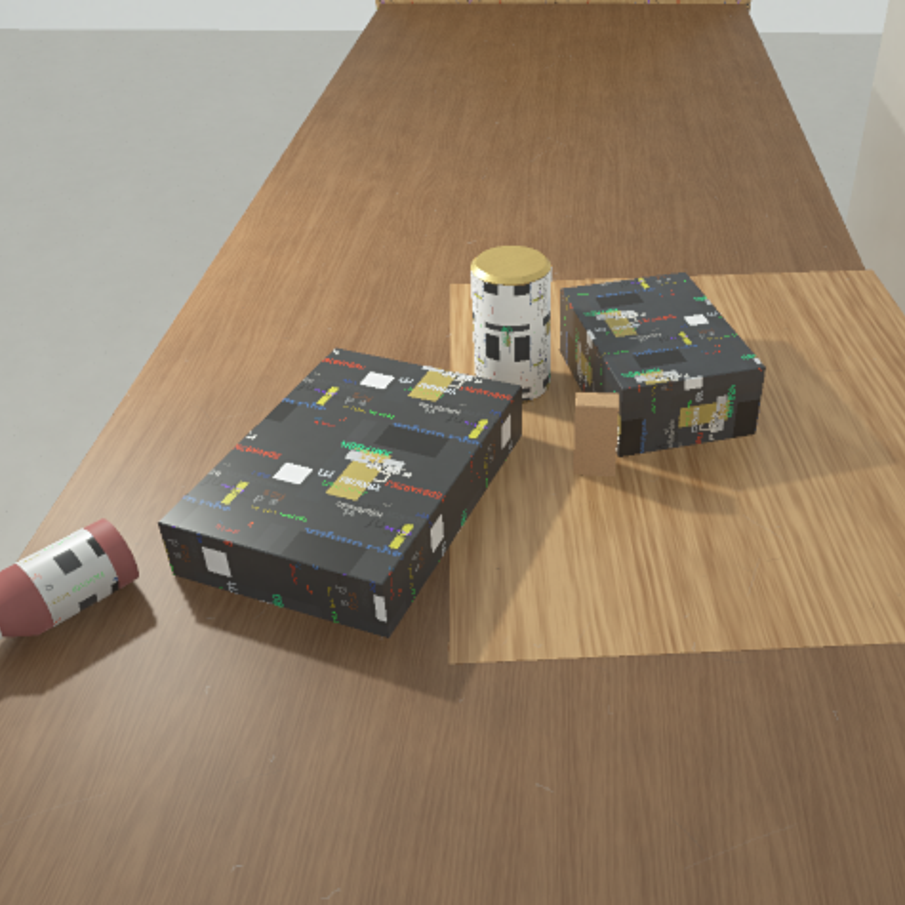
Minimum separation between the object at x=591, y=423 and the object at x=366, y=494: 5 centimetres
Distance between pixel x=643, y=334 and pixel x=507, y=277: 12 centimetres
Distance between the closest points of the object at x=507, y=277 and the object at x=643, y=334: 2 centimetres
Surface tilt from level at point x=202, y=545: 89°
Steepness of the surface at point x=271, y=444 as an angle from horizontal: 0°
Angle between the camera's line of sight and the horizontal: 37°
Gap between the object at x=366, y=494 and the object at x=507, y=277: 3 centimetres
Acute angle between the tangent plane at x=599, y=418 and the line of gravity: 0°
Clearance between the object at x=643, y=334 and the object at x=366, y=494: 7 centimetres
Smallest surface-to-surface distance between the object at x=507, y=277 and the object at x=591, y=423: 9 centimetres
